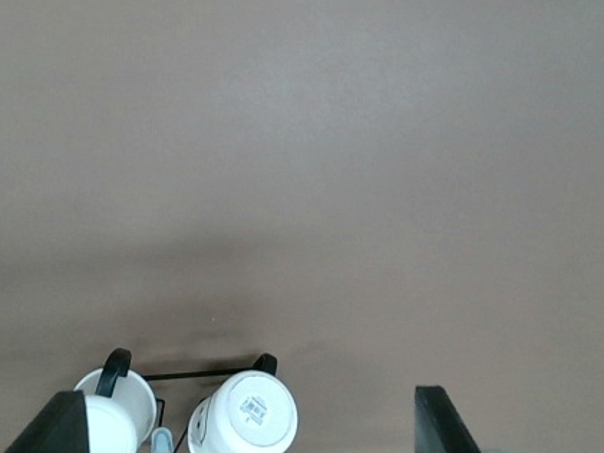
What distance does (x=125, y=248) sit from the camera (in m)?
0.65

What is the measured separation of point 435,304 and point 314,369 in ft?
0.56

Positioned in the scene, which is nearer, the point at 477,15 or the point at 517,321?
the point at 477,15

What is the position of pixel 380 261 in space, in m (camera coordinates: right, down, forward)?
(0.096, 0.042, 0.685)

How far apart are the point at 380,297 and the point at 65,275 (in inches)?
14.95

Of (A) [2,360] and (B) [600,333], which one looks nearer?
(A) [2,360]

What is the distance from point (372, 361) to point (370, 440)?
0.10 m

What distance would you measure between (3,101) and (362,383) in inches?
21.42

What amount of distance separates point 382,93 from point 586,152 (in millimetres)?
266

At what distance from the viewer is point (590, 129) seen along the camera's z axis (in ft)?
2.24

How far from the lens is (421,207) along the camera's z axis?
2.227ft

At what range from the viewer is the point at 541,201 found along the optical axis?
2.267 ft

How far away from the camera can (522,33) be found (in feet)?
2.16

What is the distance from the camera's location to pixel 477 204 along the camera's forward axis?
0.68 metres

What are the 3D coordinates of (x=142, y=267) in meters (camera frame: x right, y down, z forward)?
(-0.190, 0.048, 0.659)

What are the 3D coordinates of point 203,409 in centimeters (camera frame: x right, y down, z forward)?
(-10.3, 19.0, 58.6)

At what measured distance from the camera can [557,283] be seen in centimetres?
70.9

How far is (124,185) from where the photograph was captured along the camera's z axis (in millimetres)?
643

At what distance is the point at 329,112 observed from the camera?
652mm

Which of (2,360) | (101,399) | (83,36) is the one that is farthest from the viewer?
(2,360)

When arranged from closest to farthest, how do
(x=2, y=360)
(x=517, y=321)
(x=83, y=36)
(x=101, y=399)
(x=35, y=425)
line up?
(x=35, y=425) < (x=101, y=399) < (x=83, y=36) < (x=2, y=360) < (x=517, y=321)

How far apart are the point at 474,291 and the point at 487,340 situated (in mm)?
66

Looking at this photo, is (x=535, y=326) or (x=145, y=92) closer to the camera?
(x=145, y=92)
